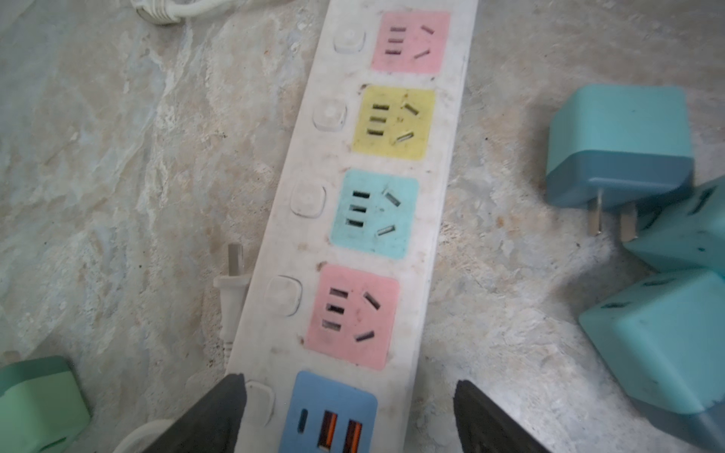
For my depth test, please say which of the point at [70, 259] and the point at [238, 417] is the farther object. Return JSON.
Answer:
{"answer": "point at [70, 259]"}
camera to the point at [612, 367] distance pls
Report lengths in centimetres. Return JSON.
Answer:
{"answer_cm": 10.4}
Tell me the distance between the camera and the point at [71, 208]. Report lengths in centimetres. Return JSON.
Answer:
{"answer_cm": 17.8}
